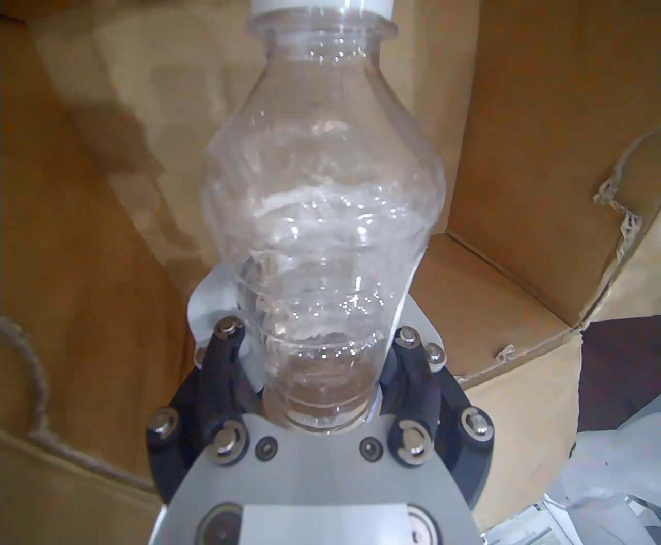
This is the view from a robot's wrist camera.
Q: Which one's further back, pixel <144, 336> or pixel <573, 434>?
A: The farther one is pixel <573, 434>.
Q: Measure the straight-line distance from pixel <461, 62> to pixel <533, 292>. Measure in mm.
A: It's about 196 millimetres.
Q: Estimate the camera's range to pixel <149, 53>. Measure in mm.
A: About 134 millimetres.
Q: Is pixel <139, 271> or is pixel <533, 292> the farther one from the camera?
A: Looks like pixel <533, 292>.
